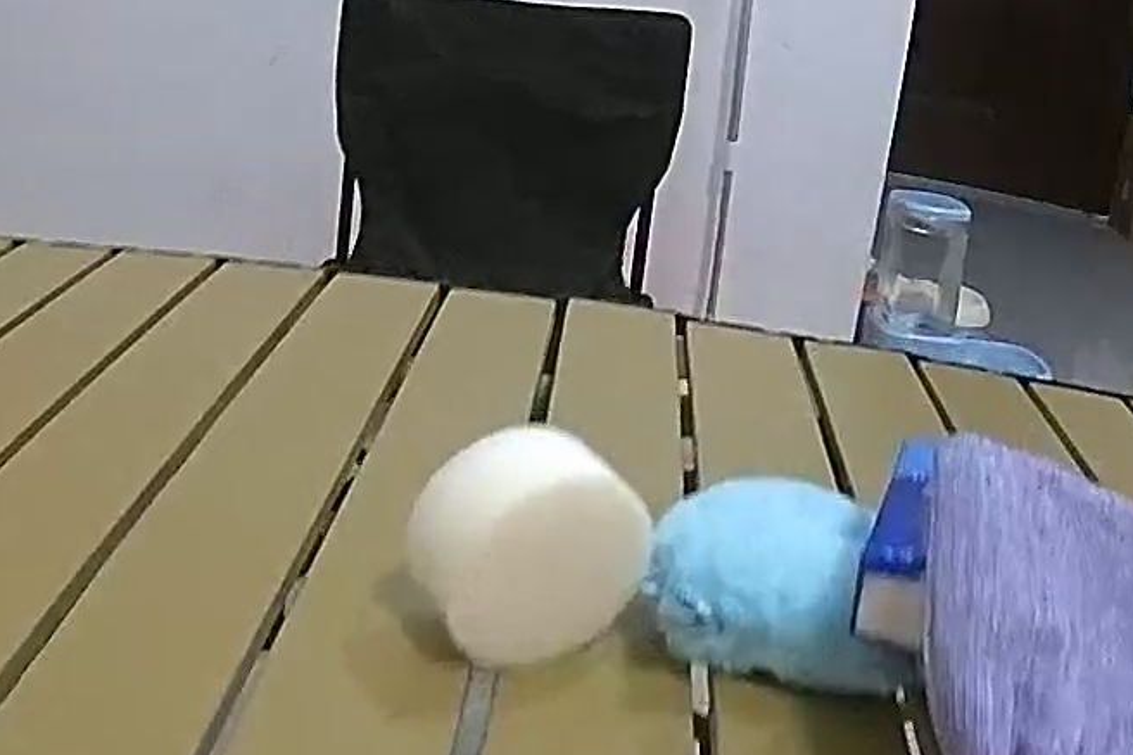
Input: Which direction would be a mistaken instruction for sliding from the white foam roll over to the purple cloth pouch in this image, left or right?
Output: left
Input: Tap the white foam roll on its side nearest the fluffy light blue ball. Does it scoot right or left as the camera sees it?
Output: left
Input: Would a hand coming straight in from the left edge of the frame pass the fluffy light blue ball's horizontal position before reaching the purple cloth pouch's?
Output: yes
